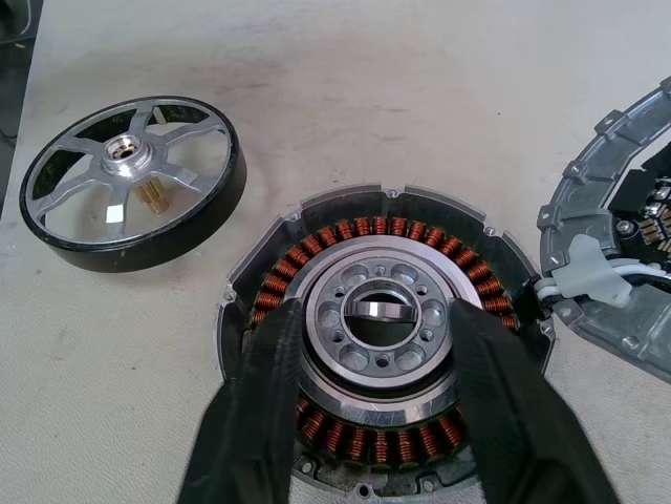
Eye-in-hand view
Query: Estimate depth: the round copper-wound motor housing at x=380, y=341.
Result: 11.0 centimeters
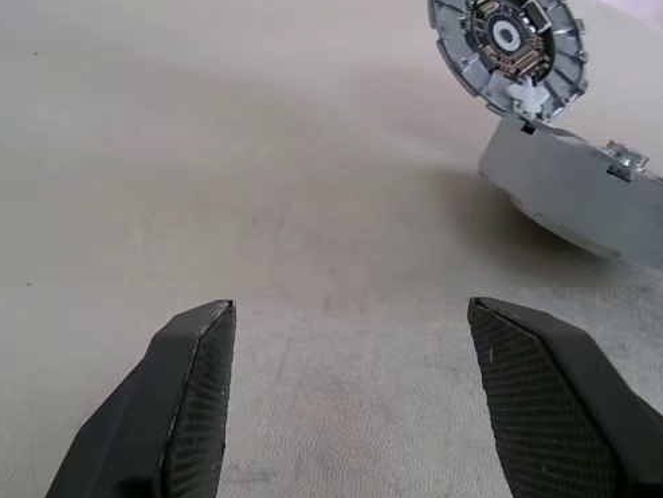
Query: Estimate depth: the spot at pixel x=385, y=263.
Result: 21.3 centimeters
